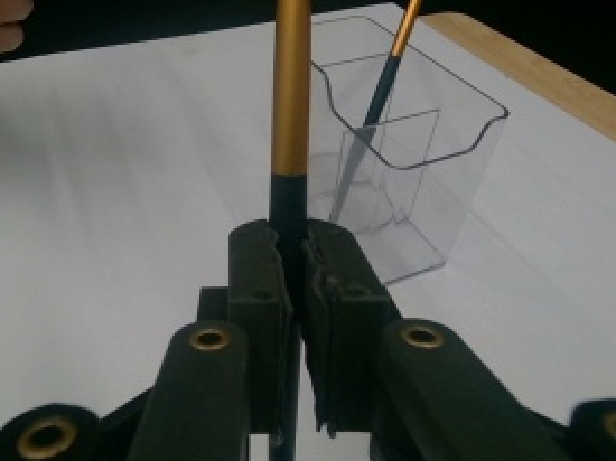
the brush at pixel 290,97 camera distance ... 0.080 meters
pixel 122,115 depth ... 0.392 meters
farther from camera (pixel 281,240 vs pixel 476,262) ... Pixel 476,262
